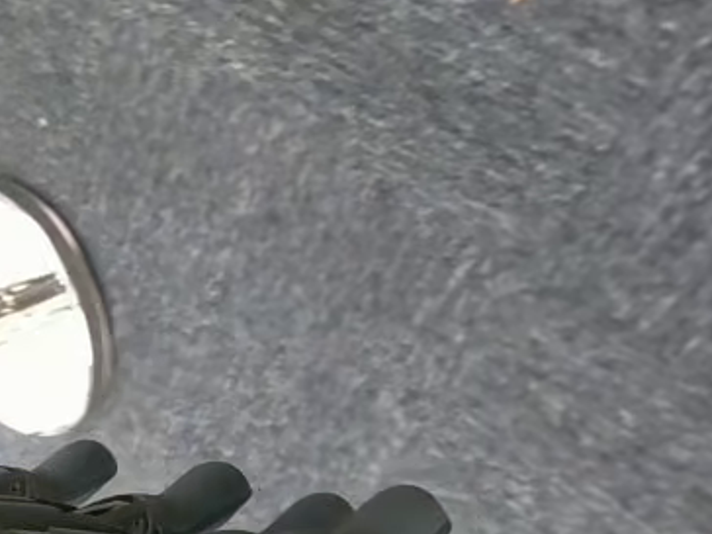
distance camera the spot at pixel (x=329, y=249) 853 millimetres
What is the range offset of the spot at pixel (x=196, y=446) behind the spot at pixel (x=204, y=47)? 192 millimetres
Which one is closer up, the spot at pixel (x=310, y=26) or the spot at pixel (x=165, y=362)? The spot at pixel (x=310, y=26)
